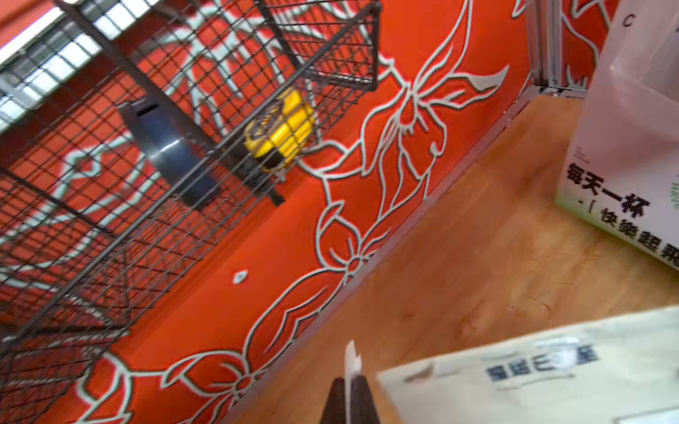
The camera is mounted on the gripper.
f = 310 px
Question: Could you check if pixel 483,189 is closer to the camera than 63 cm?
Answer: Yes

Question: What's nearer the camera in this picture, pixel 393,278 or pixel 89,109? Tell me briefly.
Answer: Pixel 89,109 is nearer.

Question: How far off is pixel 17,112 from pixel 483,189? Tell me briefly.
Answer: About 48.6 cm, straight-line.

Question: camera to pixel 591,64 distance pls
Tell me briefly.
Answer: 48.7 cm.

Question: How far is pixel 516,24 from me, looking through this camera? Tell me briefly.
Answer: The depth is 47.6 cm.

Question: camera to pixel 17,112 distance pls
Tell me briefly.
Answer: It's roughly 21.2 cm from the lens.

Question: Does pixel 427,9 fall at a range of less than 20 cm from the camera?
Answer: No

